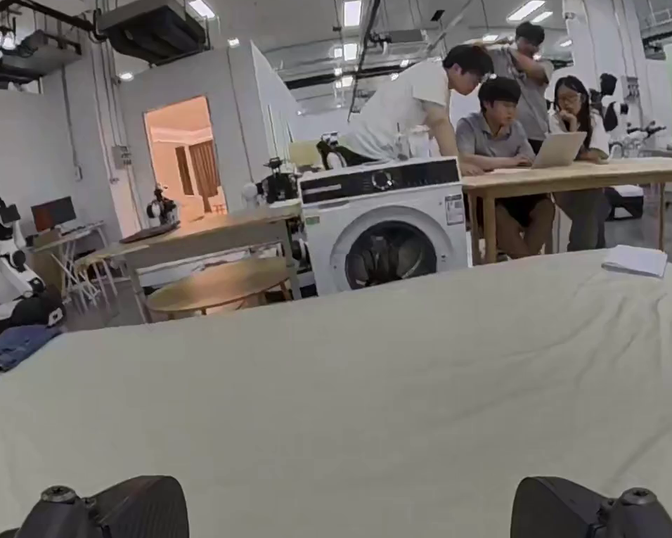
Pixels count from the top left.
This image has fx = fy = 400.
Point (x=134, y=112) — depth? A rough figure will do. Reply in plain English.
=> The range from the camera to point (x=134, y=112) is 5.8m.
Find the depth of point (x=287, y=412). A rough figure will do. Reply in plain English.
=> Looking through the camera, point (x=287, y=412) is about 0.5m away.
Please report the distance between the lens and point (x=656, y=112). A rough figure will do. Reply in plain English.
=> From where the picture was taken, point (x=656, y=112) is about 4.5m away.
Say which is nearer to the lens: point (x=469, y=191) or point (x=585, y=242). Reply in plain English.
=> Checking point (x=469, y=191) against point (x=585, y=242), the one with less depth is point (x=469, y=191).
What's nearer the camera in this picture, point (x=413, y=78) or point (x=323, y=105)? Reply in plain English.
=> Out of point (x=413, y=78) and point (x=323, y=105), closest to the camera is point (x=413, y=78).
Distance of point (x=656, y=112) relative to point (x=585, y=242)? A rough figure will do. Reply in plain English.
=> The estimated distance from point (x=656, y=112) to point (x=585, y=242) is 4.7m.
